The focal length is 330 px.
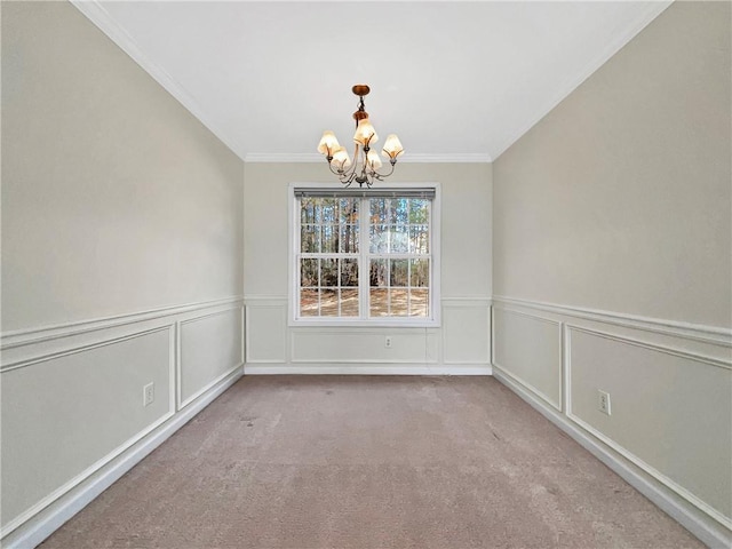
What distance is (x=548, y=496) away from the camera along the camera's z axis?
169 cm

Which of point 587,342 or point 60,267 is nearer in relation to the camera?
point 60,267

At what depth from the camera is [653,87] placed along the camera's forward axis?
5.44 ft

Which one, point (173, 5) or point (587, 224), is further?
point (587, 224)

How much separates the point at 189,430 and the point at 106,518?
0.87 m

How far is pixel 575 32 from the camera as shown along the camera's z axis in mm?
1832

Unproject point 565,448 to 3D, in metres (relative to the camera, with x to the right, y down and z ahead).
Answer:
(1.29, 1.13, 2.14)

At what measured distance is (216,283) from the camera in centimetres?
307

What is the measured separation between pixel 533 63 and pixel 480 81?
0.33 m

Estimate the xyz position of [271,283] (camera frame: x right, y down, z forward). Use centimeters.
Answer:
(-107, 10, 374)

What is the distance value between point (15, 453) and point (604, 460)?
2.92 meters

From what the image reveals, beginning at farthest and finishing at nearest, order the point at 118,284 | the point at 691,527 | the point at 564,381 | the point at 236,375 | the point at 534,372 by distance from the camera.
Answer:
the point at 236,375
the point at 534,372
the point at 564,381
the point at 118,284
the point at 691,527

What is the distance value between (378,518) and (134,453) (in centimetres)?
149

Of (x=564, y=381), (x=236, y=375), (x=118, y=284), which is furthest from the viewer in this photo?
(x=236, y=375)

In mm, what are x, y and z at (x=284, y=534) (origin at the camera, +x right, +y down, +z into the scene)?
(-357, 1136, 1445)

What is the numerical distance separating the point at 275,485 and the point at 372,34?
2.52m

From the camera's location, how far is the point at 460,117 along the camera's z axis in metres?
2.80

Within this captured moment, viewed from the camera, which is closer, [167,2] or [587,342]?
[167,2]

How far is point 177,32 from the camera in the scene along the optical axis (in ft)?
5.98

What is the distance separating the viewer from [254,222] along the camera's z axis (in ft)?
12.2

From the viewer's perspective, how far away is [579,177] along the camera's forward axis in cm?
222

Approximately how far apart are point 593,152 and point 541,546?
215 cm

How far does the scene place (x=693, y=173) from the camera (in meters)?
1.46
